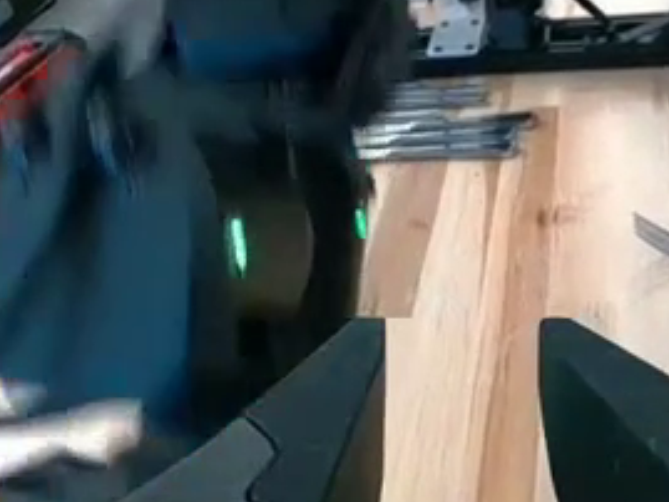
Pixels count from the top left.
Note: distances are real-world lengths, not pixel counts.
Between the spot at <192, 269> and the spot at <640, 441>, the distance is 0.126 m.
Between the spot at <404, 125> and the spot at <3, 3>, the distance is 3.225 m.
Between the spot at <453, 118> and the spot at <436, 8>, the distance is 0.190 m.
Along the camera's viewing axis, the spot at <192, 269> is 0.182 m out.
The scene depth at the spot at <404, 125> is 0.717 m.
The photo places the spot at <436, 8> at a depth of 0.838 m.
The distance between the lens and the spot at <3, 3> is 3.441 m.
